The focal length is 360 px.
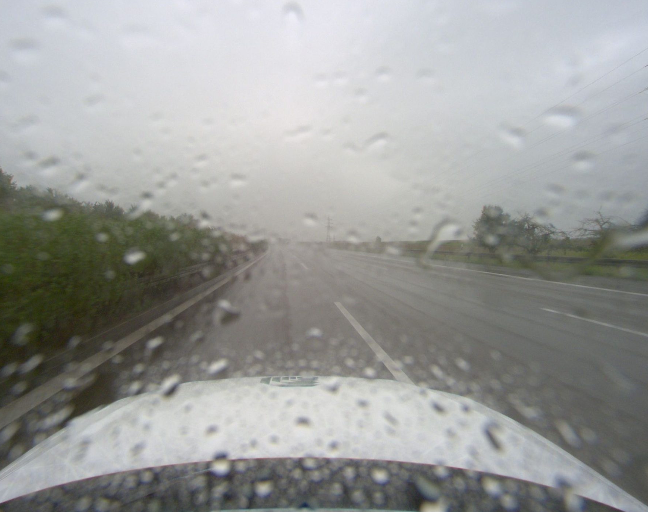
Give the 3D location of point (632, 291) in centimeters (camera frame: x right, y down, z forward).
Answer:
(865, 94, 1128)

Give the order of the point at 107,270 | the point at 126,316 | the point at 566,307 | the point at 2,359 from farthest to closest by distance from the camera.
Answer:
the point at 566,307 > the point at 126,316 > the point at 107,270 > the point at 2,359

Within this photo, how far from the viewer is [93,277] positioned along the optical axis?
19.2ft

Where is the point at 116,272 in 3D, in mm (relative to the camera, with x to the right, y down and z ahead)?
(-4229, 330, 6798)

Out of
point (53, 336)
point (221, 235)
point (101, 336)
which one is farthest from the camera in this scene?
point (221, 235)

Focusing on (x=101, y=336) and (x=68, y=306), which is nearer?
(x=68, y=306)

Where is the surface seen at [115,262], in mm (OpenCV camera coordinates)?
(-4186, 138, 6667)

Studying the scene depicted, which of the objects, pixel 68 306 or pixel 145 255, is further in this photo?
pixel 145 255

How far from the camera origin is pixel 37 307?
417 cm

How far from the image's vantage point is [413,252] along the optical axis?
4016 centimetres

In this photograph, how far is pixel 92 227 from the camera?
19.7 feet

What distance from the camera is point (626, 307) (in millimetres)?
8619

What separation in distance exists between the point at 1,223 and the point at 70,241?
4.84 ft

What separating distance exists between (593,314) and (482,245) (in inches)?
2176

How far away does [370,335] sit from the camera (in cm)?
596

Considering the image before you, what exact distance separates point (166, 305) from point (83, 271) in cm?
278

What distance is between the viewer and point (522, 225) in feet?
177

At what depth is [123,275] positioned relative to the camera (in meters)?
6.51

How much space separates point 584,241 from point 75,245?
51.8m

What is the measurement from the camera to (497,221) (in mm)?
55320

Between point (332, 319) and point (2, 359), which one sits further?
point (332, 319)

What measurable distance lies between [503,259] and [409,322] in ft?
66.0

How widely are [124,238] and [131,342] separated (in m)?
3.19
